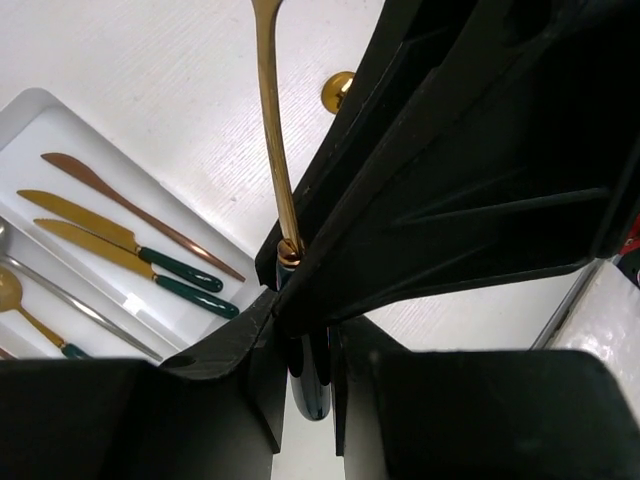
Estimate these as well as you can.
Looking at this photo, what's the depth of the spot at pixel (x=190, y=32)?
38.5 cm
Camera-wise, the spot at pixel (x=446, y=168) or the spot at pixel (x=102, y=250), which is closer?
the spot at pixel (x=446, y=168)
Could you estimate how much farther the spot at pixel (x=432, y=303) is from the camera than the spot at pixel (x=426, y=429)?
40.0 cm
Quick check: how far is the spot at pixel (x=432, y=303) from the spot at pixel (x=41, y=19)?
47.2 cm
